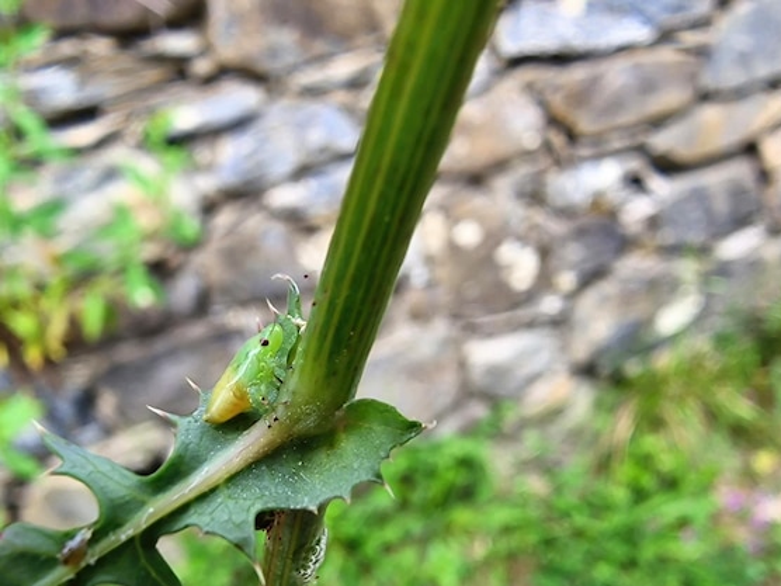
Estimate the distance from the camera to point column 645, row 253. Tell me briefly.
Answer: Looks like 6.3 ft.
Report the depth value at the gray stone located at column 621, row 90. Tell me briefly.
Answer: About 5.8 ft from the camera.
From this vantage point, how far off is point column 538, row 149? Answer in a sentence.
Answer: The camera is 5.8 ft from point column 538, row 149.
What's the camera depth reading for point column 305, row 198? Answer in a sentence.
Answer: I'd estimate 5.5 ft.
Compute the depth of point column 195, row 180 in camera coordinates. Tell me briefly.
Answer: Roughly 5.2 ft.
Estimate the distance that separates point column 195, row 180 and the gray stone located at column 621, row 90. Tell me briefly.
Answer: 2.0 ft
